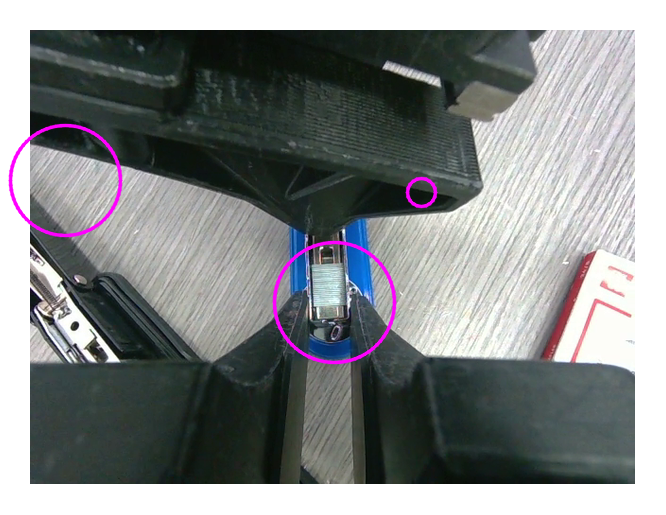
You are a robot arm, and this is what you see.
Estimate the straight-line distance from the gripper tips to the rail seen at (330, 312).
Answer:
approx. 14 millimetres
